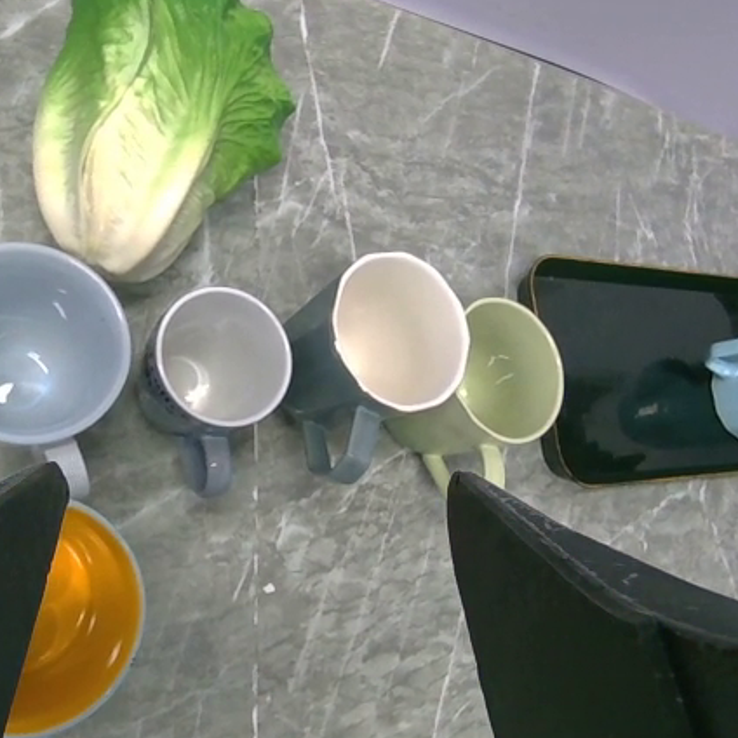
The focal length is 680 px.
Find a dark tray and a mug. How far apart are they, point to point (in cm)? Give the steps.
Dark tray: pixel (636, 329), depth ≈ 58.8 cm
Mug: pixel (380, 342), depth ≈ 39.2 cm
Gap in the image plane ≈ 25.3 cm
Depth gap = 58.8 − 39.2 = 19.6 cm
Total distance = √(gap in the image plane² + depth gap²) = √(25.3² + 19.6²) = 32.0 cm
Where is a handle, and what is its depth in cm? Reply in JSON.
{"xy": [354, 463], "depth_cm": 33.2}
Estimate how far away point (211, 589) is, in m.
0.390
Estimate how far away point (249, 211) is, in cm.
45.0
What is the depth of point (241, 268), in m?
0.439
